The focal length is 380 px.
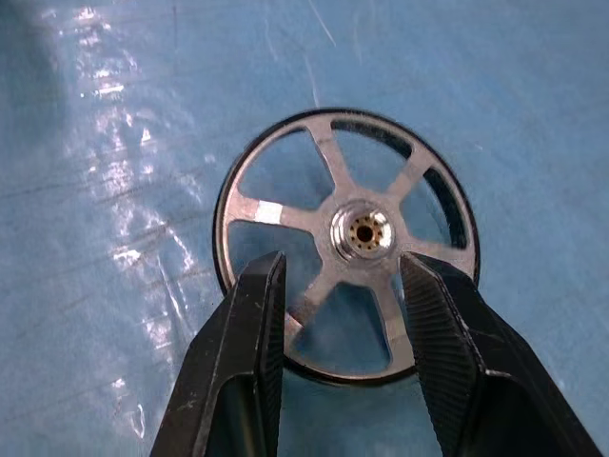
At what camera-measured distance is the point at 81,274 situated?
12.5 centimetres

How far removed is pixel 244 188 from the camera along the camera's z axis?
146 millimetres

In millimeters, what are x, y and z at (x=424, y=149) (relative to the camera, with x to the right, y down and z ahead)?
(38, -24, 114)

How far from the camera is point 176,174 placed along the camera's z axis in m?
0.14

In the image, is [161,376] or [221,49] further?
[221,49]

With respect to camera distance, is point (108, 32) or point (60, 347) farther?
point (108, 32)

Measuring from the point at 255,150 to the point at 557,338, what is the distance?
129mm

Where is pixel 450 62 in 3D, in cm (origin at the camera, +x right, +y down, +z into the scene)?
(7.7, -8.6, 19.1)

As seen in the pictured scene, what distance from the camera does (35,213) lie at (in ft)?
0.43

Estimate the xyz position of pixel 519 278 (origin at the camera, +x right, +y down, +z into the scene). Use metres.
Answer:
(0.085, 0.019, 0.146)

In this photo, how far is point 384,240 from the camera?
0.10 metres

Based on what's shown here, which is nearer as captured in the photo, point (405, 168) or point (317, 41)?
point (405, 168)

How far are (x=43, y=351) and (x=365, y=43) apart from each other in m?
0.19

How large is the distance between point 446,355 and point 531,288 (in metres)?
0.10

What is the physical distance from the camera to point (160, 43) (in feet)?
0.56

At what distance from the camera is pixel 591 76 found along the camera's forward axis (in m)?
0.20

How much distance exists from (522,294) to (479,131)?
0.252 feet

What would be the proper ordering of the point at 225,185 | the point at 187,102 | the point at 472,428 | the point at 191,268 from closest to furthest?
the point at 472,428 → the point at 225,185 → the point at 191,268 → the point at 187,102

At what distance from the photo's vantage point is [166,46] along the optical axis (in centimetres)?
17.1

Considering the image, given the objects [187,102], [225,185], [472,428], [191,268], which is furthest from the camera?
[187,102]

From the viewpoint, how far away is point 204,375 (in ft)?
0.20

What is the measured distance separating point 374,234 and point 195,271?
0.06 metres

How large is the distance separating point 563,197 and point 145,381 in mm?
182
